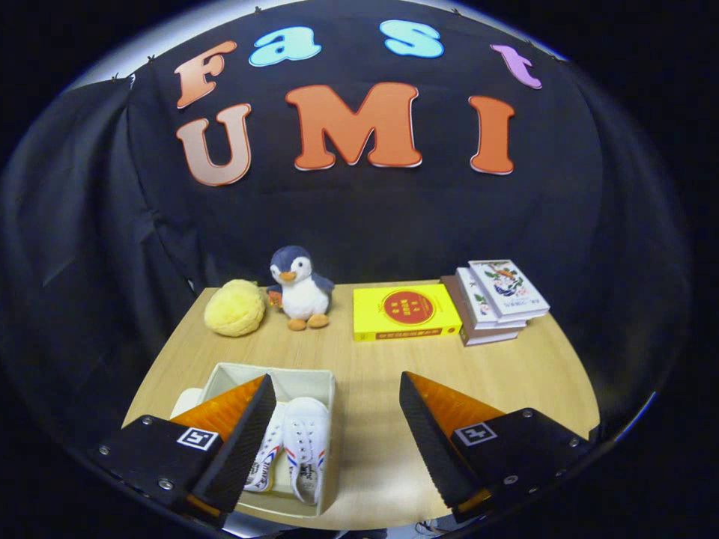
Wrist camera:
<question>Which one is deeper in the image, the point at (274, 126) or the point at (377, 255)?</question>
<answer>The point at (377, 255).</answer>
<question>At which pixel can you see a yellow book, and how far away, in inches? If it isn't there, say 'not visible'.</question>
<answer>(405, 311), 24 inches</answer>
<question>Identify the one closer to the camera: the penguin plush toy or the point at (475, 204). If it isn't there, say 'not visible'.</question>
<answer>The penguin plush toy.</answer>
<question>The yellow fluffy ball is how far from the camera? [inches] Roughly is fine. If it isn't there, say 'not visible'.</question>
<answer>Roughly 21 inches.</answer>
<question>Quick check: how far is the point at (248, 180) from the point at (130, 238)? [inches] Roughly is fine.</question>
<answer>Roughly 24 inches.</answer>
